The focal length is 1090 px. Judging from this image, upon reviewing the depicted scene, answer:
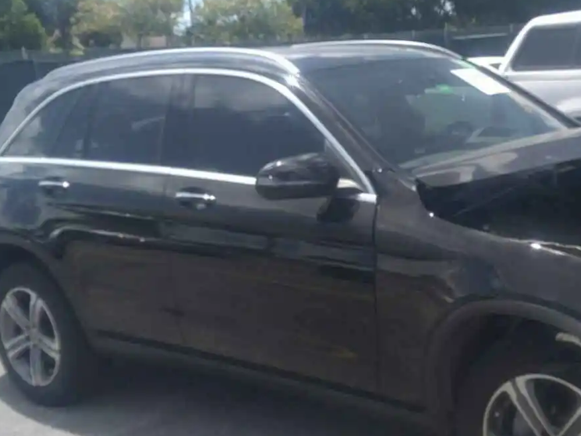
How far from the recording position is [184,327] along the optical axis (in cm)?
502

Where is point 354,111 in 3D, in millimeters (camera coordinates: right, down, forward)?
(269, -446, 4575)

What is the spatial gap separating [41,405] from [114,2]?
129 ft

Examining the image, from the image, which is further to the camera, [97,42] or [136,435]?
[97,42]

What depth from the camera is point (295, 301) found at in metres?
4.45

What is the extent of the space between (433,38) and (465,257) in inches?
808

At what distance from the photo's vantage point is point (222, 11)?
50731 mm

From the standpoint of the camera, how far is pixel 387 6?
69.4 metres

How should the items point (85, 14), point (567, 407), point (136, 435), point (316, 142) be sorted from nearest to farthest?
point (567, 407), point (316, 142), point (136, 435), point (85, 14)

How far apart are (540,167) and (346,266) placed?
854mm

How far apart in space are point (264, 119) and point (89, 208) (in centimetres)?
114

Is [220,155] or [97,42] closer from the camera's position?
[220,155]

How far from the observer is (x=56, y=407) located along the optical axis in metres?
5.89

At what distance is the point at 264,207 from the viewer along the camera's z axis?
14.9 feet

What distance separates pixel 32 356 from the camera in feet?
19.6

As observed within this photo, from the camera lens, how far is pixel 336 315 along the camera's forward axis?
429cm

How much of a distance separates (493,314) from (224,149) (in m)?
1.66

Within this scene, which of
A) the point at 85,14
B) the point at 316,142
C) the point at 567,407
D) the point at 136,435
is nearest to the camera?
the point at 567,407

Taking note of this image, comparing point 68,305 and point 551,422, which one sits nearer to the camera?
point 551,422

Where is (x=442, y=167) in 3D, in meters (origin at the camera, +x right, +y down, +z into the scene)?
(0.59, -0.19, 4.17)

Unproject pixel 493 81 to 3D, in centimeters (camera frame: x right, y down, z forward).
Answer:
(102, -69, 542)

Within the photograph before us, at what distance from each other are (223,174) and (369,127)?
0.72 meters

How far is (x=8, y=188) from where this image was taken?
596cm
